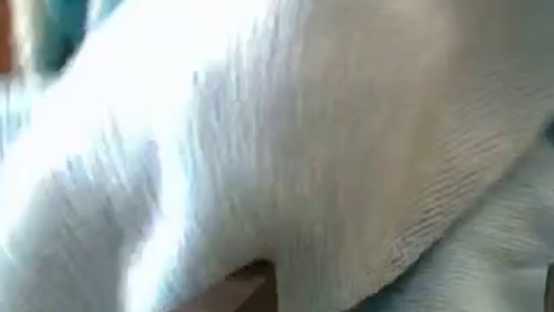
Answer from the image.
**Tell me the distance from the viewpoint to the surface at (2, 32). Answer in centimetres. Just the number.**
24.4

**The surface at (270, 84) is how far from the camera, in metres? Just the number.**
0.105

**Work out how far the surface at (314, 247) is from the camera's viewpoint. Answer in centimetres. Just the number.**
11.2

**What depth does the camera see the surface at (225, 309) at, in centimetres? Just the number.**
8.3

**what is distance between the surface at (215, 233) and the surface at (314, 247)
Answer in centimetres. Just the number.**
2.0

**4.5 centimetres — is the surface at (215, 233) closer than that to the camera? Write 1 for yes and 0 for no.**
0

